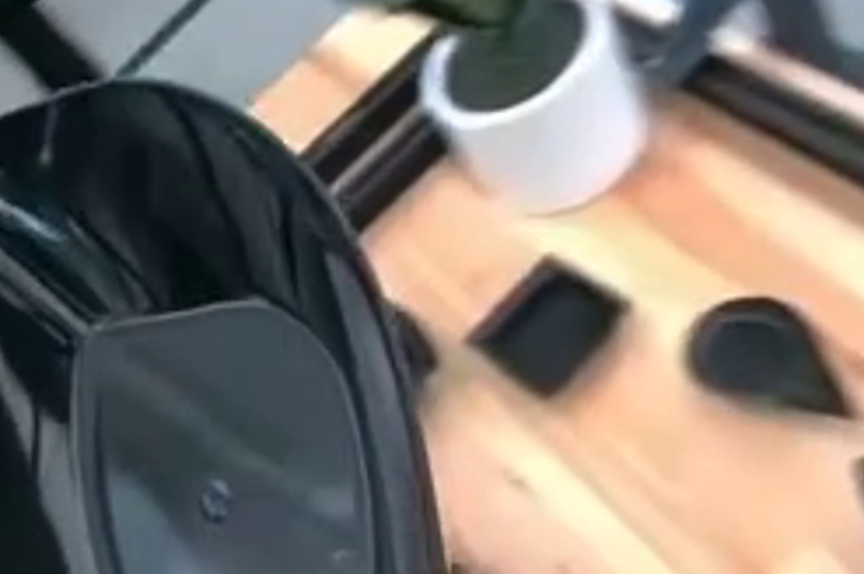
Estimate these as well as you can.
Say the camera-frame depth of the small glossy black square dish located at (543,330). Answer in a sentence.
The small glossy black square dish located at (543,330) lies at roughly 54.9 centimeters from the camera.

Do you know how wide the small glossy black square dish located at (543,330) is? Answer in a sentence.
The width of the small glossy black square dish located at (543,330) is 5.9 centimeters.

